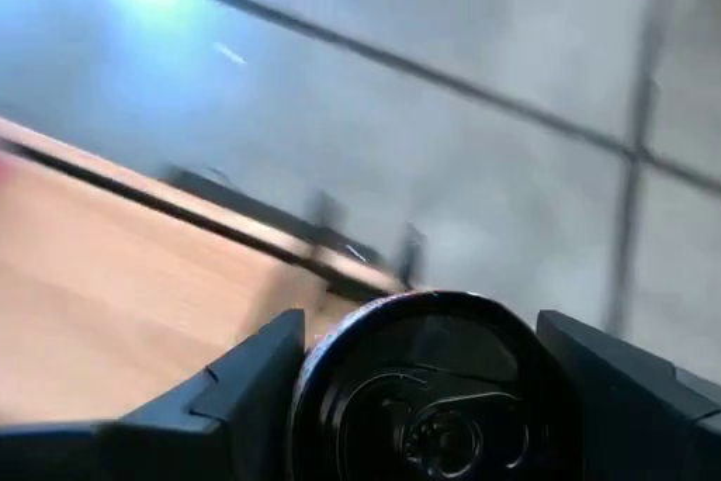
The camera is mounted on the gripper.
Operator: Is the dark-topped metal can at (434, 398) positioned less than 14 mm from the arm's fingertips?
Robot: nope
